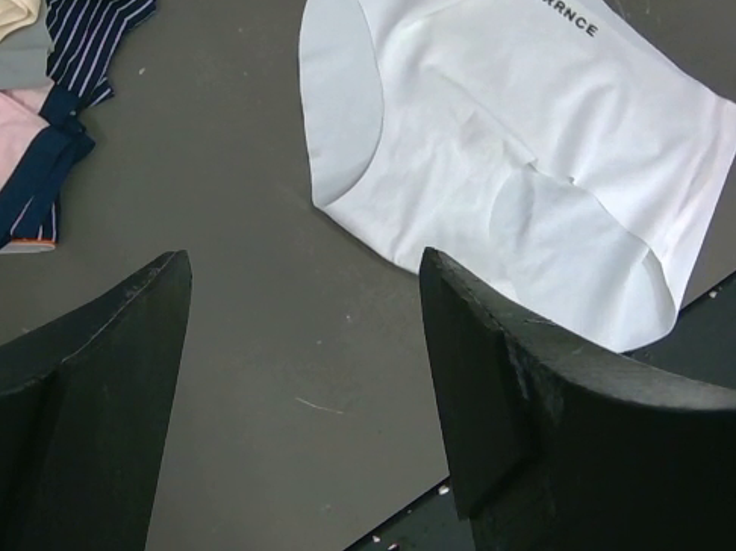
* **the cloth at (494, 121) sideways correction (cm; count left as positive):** -11.7
